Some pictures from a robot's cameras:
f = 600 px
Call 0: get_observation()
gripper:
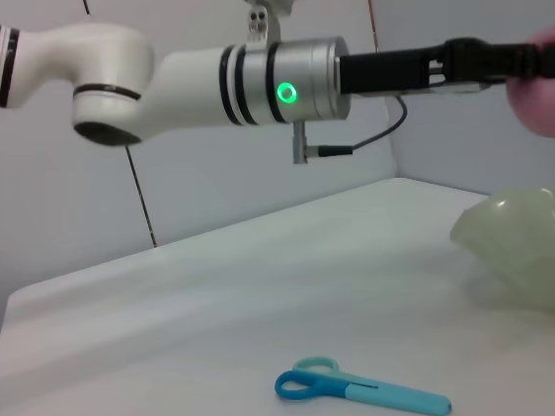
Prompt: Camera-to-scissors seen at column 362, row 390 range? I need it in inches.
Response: 15.1 inches.

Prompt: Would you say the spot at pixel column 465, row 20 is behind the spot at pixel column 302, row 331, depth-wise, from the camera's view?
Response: Yes.

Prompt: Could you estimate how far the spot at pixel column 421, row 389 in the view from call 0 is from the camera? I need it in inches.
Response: 15.1 inches.

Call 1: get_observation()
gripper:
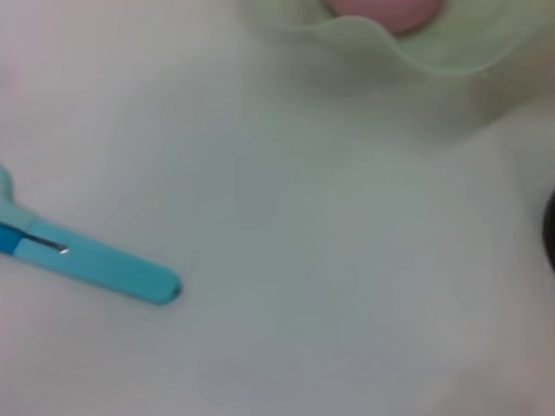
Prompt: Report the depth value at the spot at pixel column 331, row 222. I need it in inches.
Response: 10.0 inches.

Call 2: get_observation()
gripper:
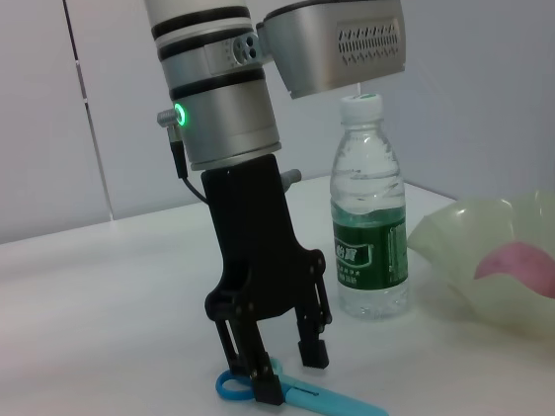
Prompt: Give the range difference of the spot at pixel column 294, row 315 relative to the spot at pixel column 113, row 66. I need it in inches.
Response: -11.7 inches.

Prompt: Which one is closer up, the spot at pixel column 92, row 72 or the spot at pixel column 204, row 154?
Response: The spot at pixel column 204, row 154.

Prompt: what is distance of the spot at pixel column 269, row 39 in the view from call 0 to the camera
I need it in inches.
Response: 17.3 inches.

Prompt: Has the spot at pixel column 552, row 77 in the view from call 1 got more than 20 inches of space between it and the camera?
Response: No.

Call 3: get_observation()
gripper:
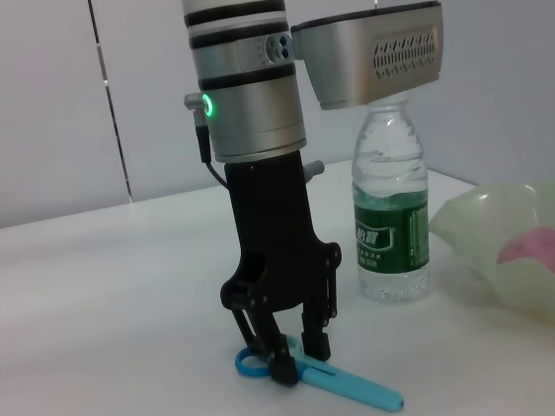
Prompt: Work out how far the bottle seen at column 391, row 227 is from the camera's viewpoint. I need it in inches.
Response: 17.9 inches.

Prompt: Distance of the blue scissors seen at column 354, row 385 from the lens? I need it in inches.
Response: 14.6 inches.

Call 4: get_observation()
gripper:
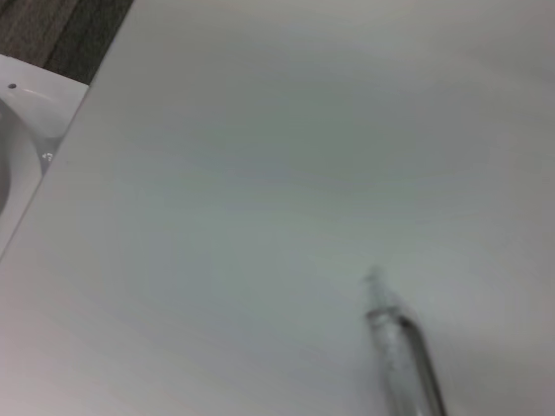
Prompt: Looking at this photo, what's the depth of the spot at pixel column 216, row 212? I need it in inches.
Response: 9.1 inches.

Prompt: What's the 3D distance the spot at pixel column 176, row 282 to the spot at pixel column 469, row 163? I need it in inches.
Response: 4.8 inches.

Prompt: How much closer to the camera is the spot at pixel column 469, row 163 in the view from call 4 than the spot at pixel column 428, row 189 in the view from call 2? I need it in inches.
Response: 22.6 inches.

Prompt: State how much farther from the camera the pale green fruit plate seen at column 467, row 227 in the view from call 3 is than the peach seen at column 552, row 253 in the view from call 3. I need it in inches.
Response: 3.2 inches.

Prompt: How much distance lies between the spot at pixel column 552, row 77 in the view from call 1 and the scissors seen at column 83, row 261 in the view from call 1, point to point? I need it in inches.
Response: 8.9 inches.

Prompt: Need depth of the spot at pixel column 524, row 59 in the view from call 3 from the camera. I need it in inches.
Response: 24.7 inches.

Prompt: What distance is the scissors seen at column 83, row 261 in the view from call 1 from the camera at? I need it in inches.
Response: 9.7 inches.

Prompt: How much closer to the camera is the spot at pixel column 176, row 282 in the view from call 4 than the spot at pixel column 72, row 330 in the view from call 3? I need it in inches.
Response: 10.9 inches.

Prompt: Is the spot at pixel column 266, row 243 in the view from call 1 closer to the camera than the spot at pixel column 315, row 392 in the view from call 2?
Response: Yes.

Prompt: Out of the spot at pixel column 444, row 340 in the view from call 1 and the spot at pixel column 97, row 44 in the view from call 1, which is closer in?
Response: The spot at pixel column 444, row 340 in the view from call 1.

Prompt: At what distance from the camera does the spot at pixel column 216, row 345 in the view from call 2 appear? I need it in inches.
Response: 18.5 inches.

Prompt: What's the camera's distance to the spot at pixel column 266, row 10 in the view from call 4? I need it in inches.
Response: 10.0 inches.

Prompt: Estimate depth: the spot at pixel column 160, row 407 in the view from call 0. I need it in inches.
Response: 17.1 inches.

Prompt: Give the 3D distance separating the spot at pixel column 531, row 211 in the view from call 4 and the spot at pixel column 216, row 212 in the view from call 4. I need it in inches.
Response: 4.8 inches.

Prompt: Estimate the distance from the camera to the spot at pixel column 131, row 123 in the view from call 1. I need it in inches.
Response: 11.3 inches.

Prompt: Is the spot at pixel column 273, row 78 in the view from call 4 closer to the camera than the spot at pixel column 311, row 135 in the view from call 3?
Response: Yes.

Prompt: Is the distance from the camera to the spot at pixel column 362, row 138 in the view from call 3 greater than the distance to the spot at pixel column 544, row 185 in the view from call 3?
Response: No.

